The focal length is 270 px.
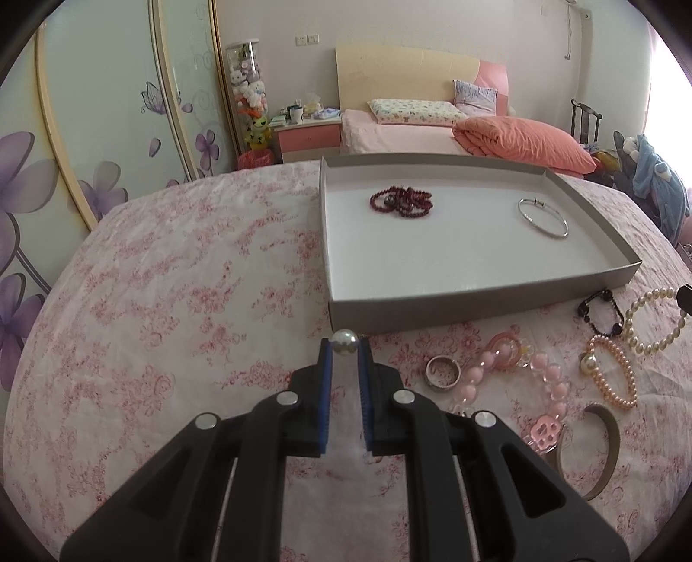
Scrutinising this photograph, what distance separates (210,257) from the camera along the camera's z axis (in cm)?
22.0

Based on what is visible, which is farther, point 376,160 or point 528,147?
point 528,147

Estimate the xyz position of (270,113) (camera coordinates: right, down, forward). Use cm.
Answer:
(-60.4, -136.9, 177.8)

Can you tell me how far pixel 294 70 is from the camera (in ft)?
5.046

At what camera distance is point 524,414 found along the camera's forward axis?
0.373 feet

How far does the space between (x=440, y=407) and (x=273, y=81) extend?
7.447ft

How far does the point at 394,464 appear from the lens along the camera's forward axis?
0.107 m

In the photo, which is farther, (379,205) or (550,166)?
(550,166)

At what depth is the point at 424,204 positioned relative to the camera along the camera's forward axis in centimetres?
24.9

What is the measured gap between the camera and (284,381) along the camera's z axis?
142mm

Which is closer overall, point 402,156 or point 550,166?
point 402,156

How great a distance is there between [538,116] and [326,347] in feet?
10.185

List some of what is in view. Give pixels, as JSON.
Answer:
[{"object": "silver bangle", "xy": [543, 218]}, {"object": "dark red bead strand", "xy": [401, 201]}, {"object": "silver ring", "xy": [443, 372]}, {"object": "grey cuff", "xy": [601, 449]}]

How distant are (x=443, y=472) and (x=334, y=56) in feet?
7.461

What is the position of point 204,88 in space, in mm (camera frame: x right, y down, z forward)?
(-937, -1291, 1236)

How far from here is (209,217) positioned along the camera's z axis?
0.270 metres

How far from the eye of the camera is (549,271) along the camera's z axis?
18.7 cm

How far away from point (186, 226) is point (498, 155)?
121.4 cm
